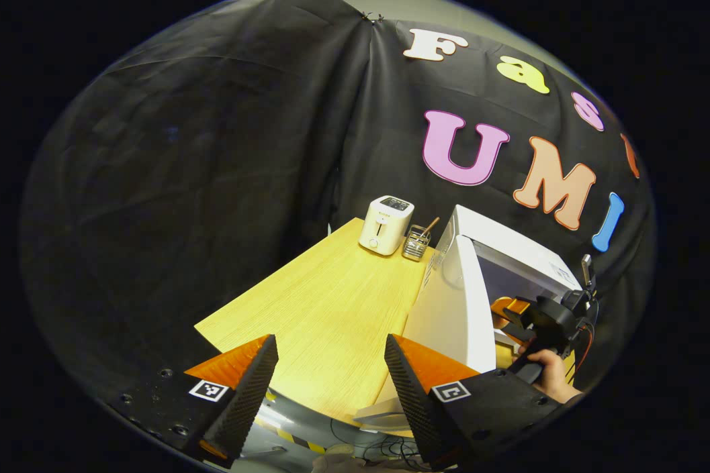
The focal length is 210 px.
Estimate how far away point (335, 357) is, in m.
0.342
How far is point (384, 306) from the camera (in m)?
0.485
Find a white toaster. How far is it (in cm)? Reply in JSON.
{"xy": [386, 225], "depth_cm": 65.0}
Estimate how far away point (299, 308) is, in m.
0.432
